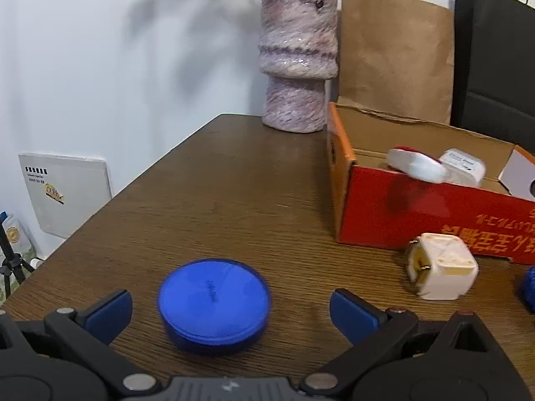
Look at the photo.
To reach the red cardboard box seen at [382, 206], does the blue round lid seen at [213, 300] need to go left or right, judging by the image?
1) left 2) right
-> 2
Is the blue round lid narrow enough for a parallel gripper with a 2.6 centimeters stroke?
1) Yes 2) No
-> 2
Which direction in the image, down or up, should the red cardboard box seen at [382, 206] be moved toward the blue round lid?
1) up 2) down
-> 2
